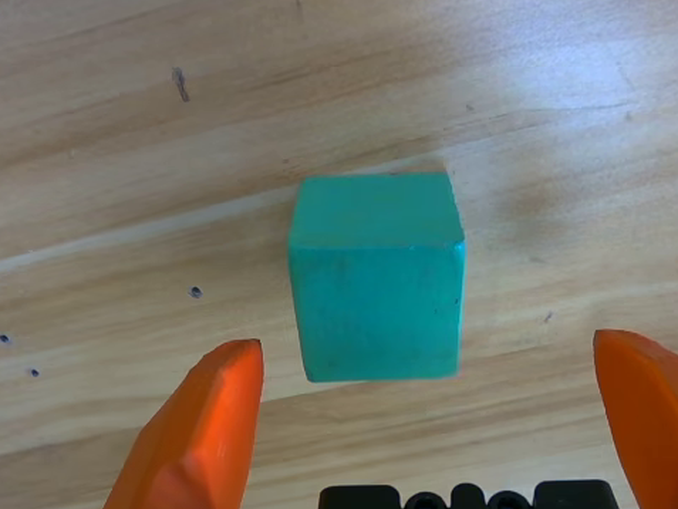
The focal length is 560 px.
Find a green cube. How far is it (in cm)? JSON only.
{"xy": [375, 276], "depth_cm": 12.7}
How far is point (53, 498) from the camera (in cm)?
24.0
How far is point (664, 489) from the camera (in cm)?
10.5
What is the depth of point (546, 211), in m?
0.164
